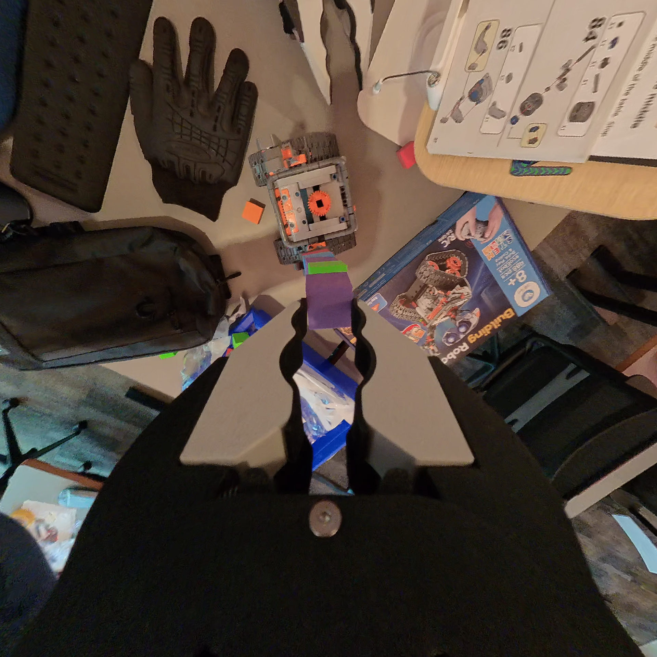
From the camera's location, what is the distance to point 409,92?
389 mm

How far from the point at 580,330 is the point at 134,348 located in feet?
8.134

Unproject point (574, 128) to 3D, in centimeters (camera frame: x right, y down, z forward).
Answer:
(18.4, -15.0, 20.6)

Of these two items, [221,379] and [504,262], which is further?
[504,262]

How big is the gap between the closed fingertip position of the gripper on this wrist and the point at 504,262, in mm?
425

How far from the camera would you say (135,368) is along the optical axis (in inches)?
20.96

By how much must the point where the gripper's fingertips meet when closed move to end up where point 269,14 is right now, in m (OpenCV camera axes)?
(-0.075, -0.379, 0.193)

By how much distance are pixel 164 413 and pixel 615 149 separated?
31.4cm

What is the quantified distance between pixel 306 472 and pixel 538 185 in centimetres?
43.6

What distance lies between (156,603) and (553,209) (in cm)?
65.4

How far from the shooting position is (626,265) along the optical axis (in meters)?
1.702

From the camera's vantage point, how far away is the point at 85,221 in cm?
42.2

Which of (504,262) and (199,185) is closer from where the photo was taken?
(199,185)

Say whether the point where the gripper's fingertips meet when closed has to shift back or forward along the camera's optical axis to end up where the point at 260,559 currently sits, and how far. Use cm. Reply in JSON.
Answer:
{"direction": "back", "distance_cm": 10.8}

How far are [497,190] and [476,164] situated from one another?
0.103 ft

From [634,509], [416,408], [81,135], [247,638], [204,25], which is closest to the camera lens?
[247,638]

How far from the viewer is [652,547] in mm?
2354

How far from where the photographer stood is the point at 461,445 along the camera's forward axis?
66 millimetres

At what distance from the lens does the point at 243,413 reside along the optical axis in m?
0.073

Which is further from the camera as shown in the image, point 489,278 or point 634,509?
point 634,509

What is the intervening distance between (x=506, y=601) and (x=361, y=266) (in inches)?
18.74

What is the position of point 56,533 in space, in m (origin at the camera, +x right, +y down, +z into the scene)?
(-1.257, 0.945, 1.273)

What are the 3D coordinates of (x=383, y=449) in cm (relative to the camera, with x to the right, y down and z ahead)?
(1.4, 3.0, 6.9)

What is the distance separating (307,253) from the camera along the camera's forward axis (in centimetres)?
24.8

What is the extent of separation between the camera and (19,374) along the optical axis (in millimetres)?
1636

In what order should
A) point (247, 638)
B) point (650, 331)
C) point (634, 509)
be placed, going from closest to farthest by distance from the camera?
point (247, 638)
point (650, 331)
point (634, 509)

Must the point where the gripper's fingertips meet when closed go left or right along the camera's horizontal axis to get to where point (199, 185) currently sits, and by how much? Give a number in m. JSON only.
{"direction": "left", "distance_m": 0.189}
